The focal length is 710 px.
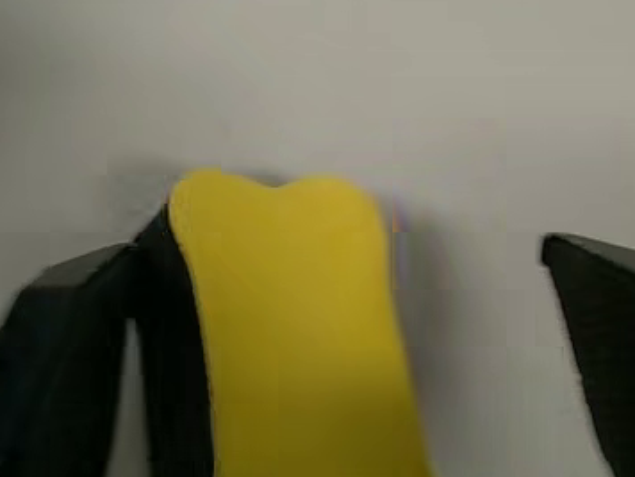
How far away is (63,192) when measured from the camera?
12.0 centimetres

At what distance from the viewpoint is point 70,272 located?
0.277ft

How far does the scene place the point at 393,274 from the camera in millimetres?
128

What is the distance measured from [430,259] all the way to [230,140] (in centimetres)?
4.3

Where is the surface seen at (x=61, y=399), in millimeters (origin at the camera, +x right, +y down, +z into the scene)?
(-26, 16, 70)

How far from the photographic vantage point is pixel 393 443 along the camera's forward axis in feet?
0.33

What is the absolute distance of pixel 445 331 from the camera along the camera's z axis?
12.3 cm

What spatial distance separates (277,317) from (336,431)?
0.69 inches

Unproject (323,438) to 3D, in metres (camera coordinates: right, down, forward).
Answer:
(0.001, 0.026, 0.092)

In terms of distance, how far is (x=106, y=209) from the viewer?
0.398 feet

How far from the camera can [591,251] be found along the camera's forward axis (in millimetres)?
94

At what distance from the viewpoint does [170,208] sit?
0.337 feet

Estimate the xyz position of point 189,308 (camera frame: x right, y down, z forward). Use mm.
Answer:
(-18, 10, 97)

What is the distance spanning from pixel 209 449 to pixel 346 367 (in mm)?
23

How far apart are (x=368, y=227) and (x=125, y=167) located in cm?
4.5

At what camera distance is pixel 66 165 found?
122mm

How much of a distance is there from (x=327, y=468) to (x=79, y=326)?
0.119 ft

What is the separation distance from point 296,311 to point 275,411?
18 mm
